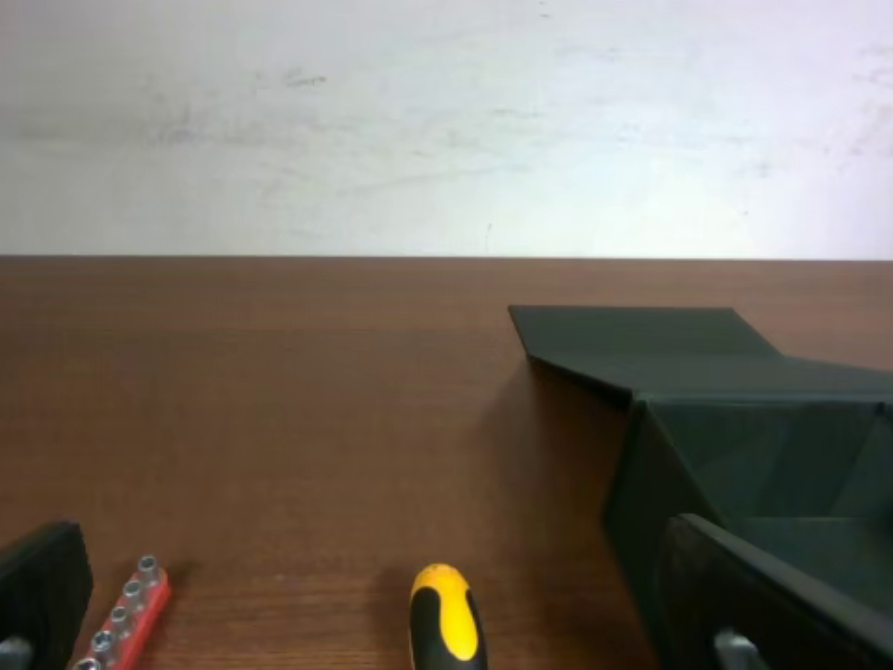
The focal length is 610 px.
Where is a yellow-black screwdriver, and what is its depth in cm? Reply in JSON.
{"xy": [443, 635], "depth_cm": 23.5}
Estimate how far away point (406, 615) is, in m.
0.275
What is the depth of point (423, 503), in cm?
33.5
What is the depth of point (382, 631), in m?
0.268
